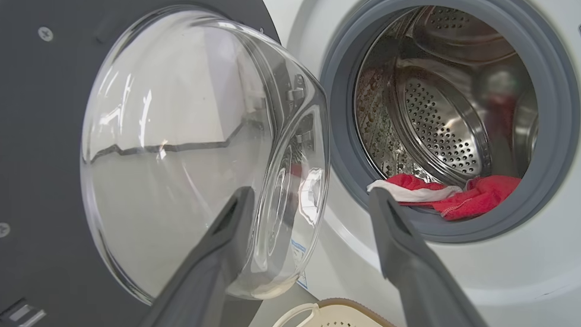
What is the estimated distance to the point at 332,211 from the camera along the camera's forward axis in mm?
536

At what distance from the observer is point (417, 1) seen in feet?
0.99

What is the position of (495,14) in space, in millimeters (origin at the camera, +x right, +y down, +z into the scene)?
(190, -138, 251)

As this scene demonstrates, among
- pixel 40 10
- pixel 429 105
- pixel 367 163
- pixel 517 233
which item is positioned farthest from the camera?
pixel 429 105

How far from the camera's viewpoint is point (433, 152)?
2.377 ft

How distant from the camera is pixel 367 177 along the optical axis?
0.50 metres

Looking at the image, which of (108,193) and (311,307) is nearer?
(108,193)

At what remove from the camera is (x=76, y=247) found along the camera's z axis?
0.19 metres

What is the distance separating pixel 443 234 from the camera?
38.3 centimetres

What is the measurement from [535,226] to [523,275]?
0.06m

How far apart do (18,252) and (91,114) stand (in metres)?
0.09

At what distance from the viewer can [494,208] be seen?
1.065 ft

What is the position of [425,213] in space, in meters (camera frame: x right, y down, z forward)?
(0.204, 0.076, 0.439)

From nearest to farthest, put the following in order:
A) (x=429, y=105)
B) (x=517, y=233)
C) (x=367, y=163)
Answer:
(x=517, y=233) → (x=367, y=163) → (x=429, y=105)

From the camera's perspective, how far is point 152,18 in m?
0.22

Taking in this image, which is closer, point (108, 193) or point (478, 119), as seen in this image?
point (108, 193)

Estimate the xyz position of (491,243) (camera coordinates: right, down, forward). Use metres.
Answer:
(0.239, 0.096, 0.340)

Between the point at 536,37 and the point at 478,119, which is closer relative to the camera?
the point at 536,37

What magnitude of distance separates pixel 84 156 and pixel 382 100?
637mm

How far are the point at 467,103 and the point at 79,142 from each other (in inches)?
28.69

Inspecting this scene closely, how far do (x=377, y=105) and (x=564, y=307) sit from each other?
19.62 inches

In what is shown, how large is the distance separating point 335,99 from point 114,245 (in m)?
0.36

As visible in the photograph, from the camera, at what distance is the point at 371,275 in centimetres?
49.4
